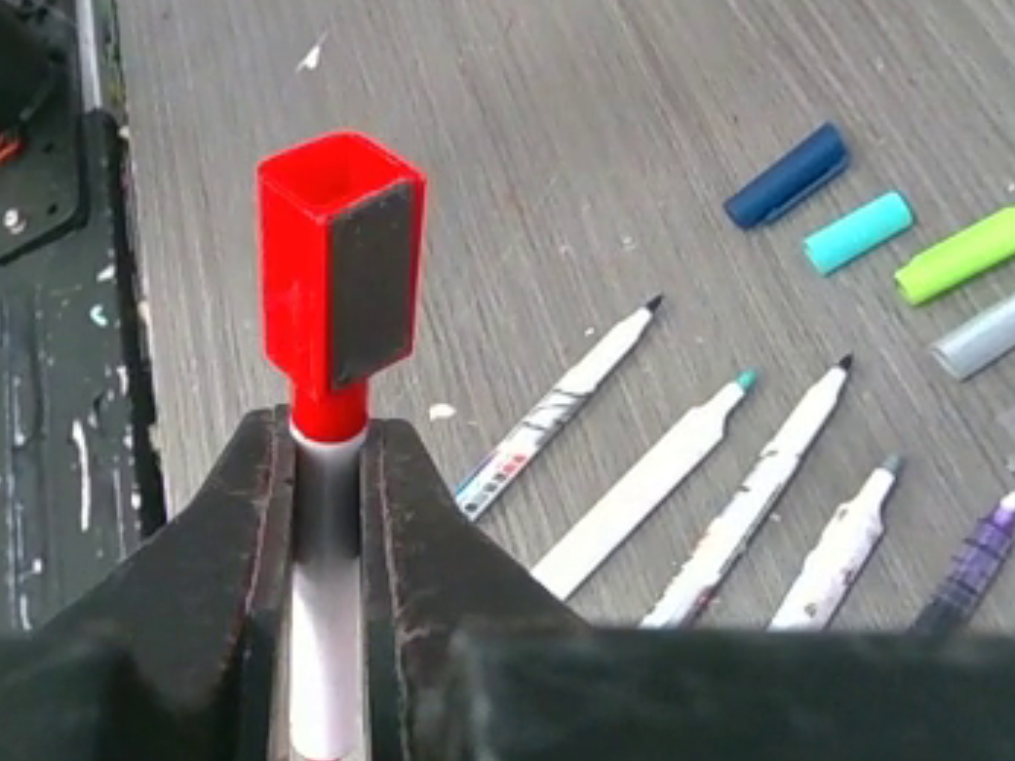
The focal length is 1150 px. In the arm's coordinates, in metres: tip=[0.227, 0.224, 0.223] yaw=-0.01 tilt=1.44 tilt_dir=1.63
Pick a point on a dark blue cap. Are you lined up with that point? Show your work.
Dark blue cap: pixel (820, 156)
Where the gripper would land if it went straight down: (680, 733)
Gap right in the picture ≈ 0.071 m
Gap up in the picture ≈ 0.163 m
Picture right, in the arm's axes = (cos(yaw), sin(yaw)) = (cos(-0.01), sin(-0.01)) = (1.000, -0.010)
Picture up, in the arm's axes = (-sin(yaw), cos(yaw)) = (0.010, 1.000)
Move = gap right × picture right + gap up × picture up = 0.071 × (1.000, -0.010) + 0.163 × (0.010, 1.000) = (0.073, 0.162) m
New position = tip + move = (0.227, 0.224) + (0.073, 0.162) = (0.300, 0.386) m
Distance to move = √(0.073² + 0.162²) = 0.178 m
Lined up (within 0.02 m)? 0.178 ≥ 0.02, so no
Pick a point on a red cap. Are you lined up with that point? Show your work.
Red cap: pixel (340, 203)
Where the gripper would land if it went straight down: (680, 733)
Gap right in the picture ≈ 0.023 m (measured in the arm's xy plane; from this camera angle, the point appears left of the landing spot)
Gap up in the picture ≈ 0.001 m
Picture right, in the arm's axes = (cos(yaw), sin(yaw)) = (cos(-0.01), sin(-0.01)) = (1.000, -0.010)
Picture up, in the arm's axes = (-sin(yaw), cos(yaw)) = (0.010, 1.000)
Move = gap right × picture right + gap up × picture up = 0.023 × (1.000, -0.010) + 0.001 × (0.010, 1.000) = (0.023, 0.001) m
New position = tip + move = (0.227, 0.224) + (0.023, 0.001) = (0.250, 0.225) m
Distance to move = √(0.023² + 0.001²) = 0.023 m
Lined up (within 0.02 m)? 0.023 ≥ 0.02, so no
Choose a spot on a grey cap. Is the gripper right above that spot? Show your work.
Grey cap: pixel (995, 332)
Where the gripper would land if it went straight down: (680, 733)
Gap right in the picture ≈ 0.102 m
Gap up in the picture ≈ 0.093 m
Picture right, in the arm's axes = (cos(yaw), sin(yaw)) = (cos(-0.01), sin(-0.01)) = (1.000, -0.010)
Picture up, in the arm's axes = (-sin(yaw), cos(yaw)) = (0.010, 1.000)
Move = gap right × picture right + gap up × picture up = 0.102 × (1.000, -0.010) + 0.093 × (0.010, 1.000) = (0.103, 0.092) m
New position = tip + move = (0.227, 0.224) + (0.103, 0.092) = (0.330, 0.316) m
Distance to move = √(0.103² + 0.092²) = 0.138 m
Lined up (within 0.02 m)? 0.138 ≥ 0.02, so no
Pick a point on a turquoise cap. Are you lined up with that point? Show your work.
Turquoise cap: pixel (878, 218)
Where the gripper would land if it went straight down: (680, 733)
Gap right in the picture ≈ 0.083 m
Gap up in the picture ≈ 0.137 m
Picture right, in the arm's axes = (cos(yaw), sin(yaw)) = (cos(-0.01), sin(-0.01)) = (1.000, -0.010)
Picture up, in the arm's axes = (-sin(yaw), cos(yaw)) = (0.010, 1.000)
Move = gap right × picture right + gap up × picture up = 0.083 × (1.000, -0.010) + 0.137 × (0.010, 1.000) = (0.084, 0.136) m
New position = tip + move = (0.227, 0.224) + (0.084, 0.136) = (0.311, 0.360) m
Distance to move = √(0.084² + 0.136²) = 0.160 m
Lined up (within 0.02 m)? 0.160 ≥ 0.02, so no
